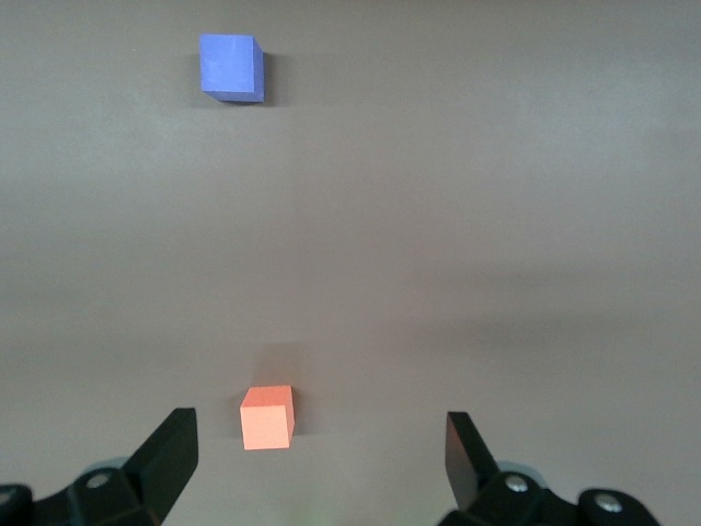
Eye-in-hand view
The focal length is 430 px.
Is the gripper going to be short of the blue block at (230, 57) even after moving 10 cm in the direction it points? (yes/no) yes
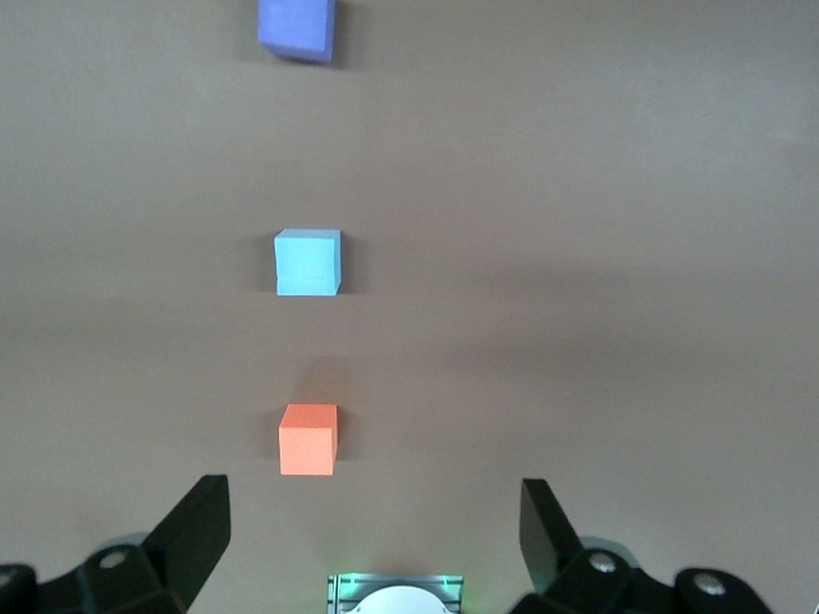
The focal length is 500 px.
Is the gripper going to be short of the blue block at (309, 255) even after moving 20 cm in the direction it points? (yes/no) yes
